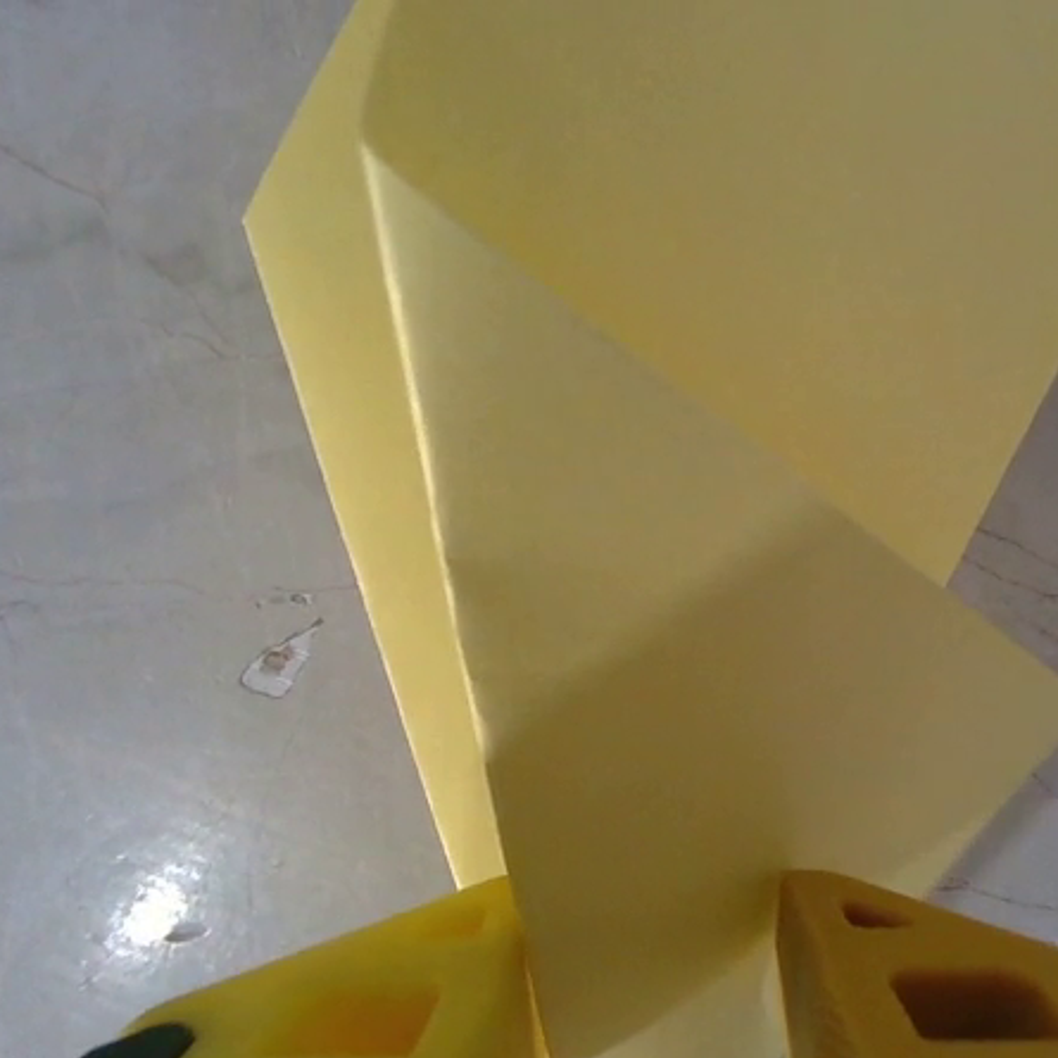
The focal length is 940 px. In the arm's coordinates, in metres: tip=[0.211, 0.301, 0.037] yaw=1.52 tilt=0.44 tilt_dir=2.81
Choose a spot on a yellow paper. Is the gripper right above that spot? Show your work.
Yellow paper: at (676, 307)
Going straight down, the gripper lands at: (663, 926)
Gap right in the image: about 0.004 m
Gap up in the image: about 0.065 m
Image right, in the arm's axes = (cos(yaw), sin(yaw)) = (cos(1.52), sin(1.52)) = (0.051, 0.999)
Image up, in the arm's axes = (-sin(yaw), cos(yaw)) = (-0.999, 0.051)
Move = gap right * image right + gap up * image up = 0.004 * (0.051, 0.999) + 0.065 * (-0.999, 0.051) = (-0.065, 0.007) m
New position = tip + move = (0.211, 0.301) + (-0.065, 0.007) = (0.146, 0.308) m
Length of the move = sqrt((-0.065)^2 + 0.007^2) = 0.065 m
Lined up (within 0.02 m)? 0.065 >= 0.02, so no
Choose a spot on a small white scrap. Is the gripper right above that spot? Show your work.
Small white scrap: at (274, 666)
Going straight down, the gripper lands at: (663, 926)
Gap right in the image: about -0.043 m
Gap up in the image: about 0.024 m
Image right, in the arm's axes = (cos(yaw), sin(yaw)) = (cos(1.52), sin(1.52)) = (0.051, 0.999)
Image up, in the arm's axes = (-sin(yaw), cos(yaw)) = (-0.999, 0.051)
Move = gap right * image right + gap up * image up = -0.043 * (0.051, 0.999) + 0.024 * (-0.999, 0.051) = (-0.026, -0.042) m
New position = tip + move = (0.211, 0.301) + (-0.026, -0.042) = (0.185, 0.259) m
Length of the move = sqrt((-0.026)^2 + (-0.042)^2) = 0.049 m
Lined up (within 0.02 m)? 0.049 >= 0.02, so no
